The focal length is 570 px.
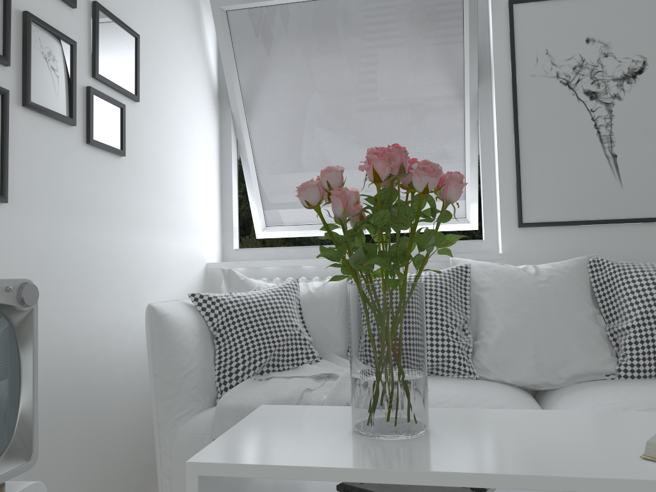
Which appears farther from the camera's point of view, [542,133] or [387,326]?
[542,133]

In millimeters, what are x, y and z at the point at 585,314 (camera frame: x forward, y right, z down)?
(2058, 934, 247)

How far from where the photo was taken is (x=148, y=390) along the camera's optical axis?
2.24m

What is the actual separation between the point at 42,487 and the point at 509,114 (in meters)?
2.36

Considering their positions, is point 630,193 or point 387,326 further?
point 630,193

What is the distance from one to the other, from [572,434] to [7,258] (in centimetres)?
145

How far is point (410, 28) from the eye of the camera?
9.10ft

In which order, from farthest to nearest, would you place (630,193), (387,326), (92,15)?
(630,193) > (92,15) > (387,326)

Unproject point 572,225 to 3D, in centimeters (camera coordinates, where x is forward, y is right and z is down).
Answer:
(257, 110, -9)

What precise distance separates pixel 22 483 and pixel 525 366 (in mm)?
1583

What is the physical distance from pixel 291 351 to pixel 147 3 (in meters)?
1.53

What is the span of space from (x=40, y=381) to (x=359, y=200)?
42.2 inches

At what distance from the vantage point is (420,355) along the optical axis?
45.3 inches

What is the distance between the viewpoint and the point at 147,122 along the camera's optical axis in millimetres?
2298

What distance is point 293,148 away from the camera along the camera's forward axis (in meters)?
3.15

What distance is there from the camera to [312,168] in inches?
126

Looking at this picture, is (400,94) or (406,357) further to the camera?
(400,94)

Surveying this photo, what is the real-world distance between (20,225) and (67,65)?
0.56m

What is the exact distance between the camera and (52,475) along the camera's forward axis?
167 cm

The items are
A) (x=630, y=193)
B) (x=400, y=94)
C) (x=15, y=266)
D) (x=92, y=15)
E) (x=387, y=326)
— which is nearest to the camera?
(x=387, y=326)

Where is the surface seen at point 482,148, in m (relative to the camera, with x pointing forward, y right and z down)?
(2.81, 0.76, -0.48)

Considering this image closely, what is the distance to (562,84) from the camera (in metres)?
2.61

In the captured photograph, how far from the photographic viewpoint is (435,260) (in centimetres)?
262
